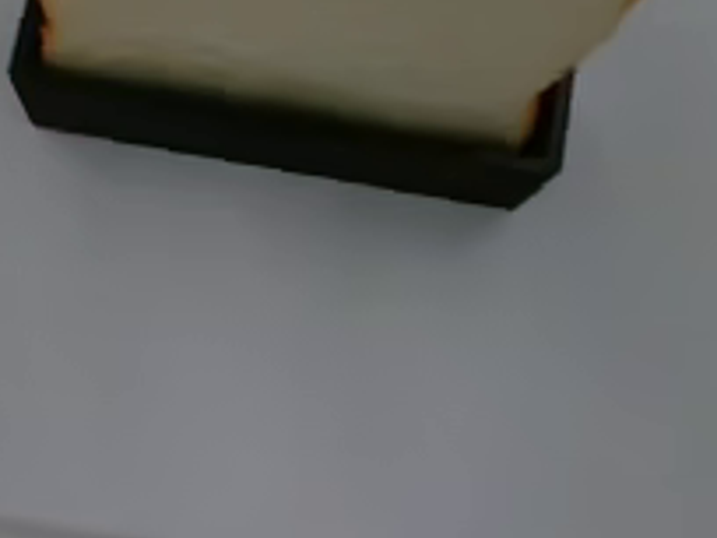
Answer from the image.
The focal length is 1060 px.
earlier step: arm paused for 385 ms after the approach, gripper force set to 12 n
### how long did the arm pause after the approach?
it paused for 385 ms.

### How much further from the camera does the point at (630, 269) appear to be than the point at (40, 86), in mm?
37 mm.

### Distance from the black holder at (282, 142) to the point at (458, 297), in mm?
56 mm.

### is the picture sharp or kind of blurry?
kind of blurry and dim

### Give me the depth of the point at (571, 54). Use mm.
203 mm.

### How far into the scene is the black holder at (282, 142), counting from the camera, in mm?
238 mm.

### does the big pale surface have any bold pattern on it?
no, it looks plain and smooth with just some soft shading.

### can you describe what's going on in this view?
a dark, box-like holder with a cream-coloured piece in it sits near the top, partly cut off by the frame. the cream piece has some orange-brown colour at its edges. the rest of the view is mostly a plain greyish-white surface.

